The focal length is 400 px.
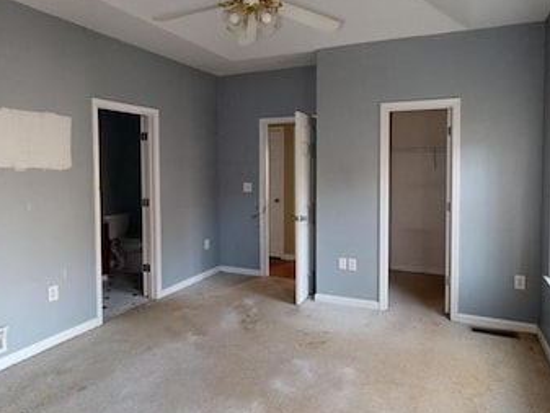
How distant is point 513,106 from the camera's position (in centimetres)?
321

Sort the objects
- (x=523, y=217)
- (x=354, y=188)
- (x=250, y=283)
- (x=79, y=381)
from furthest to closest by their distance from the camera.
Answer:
(x=250, y=283)
(x=354, y=188)
(x=523, y=217)
(x=79, y=381)

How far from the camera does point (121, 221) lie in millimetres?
5433

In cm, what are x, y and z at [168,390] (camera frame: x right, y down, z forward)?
(-65, 113, 261)

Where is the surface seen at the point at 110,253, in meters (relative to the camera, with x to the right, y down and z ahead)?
(-2.11, 0.59, 5.35)

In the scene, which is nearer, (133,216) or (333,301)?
(333,301)

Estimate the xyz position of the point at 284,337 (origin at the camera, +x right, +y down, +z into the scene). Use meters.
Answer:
(0.09, 1.04, 3.32)

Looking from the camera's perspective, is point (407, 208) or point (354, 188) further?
point (407, 208)

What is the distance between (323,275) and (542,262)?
1919mm

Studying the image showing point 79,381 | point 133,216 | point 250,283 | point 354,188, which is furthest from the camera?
point 133,216

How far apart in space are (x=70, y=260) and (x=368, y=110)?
2.92m

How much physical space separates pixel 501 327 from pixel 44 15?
446 centimetres

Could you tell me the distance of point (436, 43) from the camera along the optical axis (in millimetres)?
3402

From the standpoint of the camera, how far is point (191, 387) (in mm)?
2642

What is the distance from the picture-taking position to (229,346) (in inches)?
125

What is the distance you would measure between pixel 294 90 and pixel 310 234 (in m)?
1.74

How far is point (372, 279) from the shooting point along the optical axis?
12.8 feet

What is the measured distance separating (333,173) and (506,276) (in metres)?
1.77

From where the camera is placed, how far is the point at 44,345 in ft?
10.6

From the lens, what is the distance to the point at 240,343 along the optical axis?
323 centimetres

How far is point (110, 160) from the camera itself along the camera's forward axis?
223 inches

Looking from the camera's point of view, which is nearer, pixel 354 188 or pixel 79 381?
pixel 79 381

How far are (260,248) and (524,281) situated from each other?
2901 millimetres
